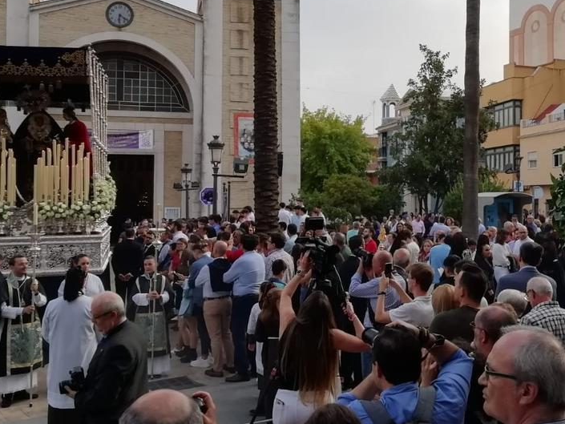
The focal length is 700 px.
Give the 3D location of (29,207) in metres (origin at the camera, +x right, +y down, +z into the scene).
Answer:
(-4.05, -0.08, 11.82)

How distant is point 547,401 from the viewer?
2.58m

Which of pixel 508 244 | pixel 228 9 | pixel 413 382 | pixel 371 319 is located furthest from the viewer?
pixel 228 9

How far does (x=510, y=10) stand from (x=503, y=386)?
53.5 meters

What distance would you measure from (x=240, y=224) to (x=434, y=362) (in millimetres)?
13341

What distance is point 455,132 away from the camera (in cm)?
3009

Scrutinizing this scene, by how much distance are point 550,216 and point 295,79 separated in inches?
1202

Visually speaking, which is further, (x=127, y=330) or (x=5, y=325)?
(x=5, y=325)

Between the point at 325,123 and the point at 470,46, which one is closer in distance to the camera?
the point at 470,46

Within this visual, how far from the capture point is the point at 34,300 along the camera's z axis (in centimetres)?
899

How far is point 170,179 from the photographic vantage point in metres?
36.1

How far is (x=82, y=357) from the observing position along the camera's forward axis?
274 inches

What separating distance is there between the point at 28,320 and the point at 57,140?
4.79 meters

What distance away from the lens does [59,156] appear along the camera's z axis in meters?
12.2

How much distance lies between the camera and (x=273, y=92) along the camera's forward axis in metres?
12.0

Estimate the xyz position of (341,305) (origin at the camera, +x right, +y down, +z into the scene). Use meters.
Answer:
(0.46, 0.71, 5.36)

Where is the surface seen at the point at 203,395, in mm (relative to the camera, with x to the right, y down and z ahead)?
(-331, 784, 3080)

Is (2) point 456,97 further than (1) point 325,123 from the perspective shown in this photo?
No

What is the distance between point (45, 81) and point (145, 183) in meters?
23.5

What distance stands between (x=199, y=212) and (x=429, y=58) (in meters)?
13.2

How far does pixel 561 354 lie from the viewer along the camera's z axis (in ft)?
8.64

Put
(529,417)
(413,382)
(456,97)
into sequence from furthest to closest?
(456,97), (413,382), (529,417)

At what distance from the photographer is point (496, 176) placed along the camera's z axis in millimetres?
41388
